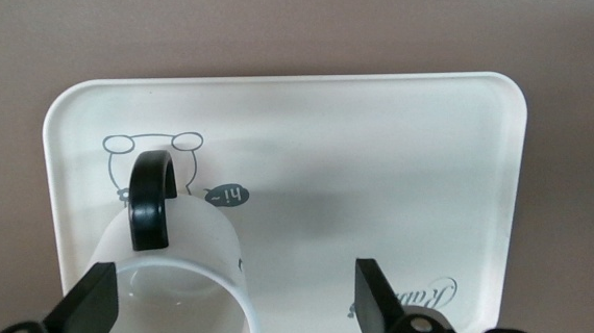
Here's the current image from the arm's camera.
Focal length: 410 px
Q: Should someone behind the camera, looking the same way, grab the cup at pixel <177, 279> with their right or left hand if they want to reach across their body?
A: right
Q: If a pan meant to centre the cream tray at pixel <396, 175> went the right way but far too far, which edge of the view would the cream tray at pixel <396, 175> drift toward, right or left?
A: left
